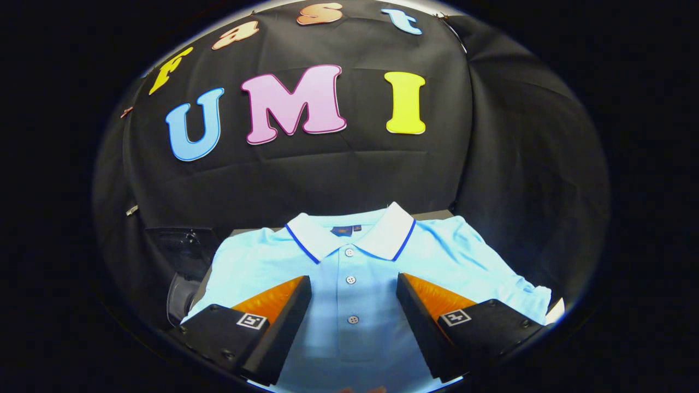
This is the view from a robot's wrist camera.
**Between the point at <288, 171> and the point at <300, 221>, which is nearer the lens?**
point at <300, 221>

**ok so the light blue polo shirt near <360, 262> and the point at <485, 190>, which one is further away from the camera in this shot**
point at <485, 190>

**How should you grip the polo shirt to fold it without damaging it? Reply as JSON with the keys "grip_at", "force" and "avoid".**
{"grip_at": "a fold of fabric at the sleeve or side edge", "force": "gentle", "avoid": "pulling on the buttons or creasing the collar"}

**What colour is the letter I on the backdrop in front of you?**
Yellow

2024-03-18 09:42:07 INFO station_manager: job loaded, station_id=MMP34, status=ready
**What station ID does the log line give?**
MMP34

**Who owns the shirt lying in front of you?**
Can't tell from the photo

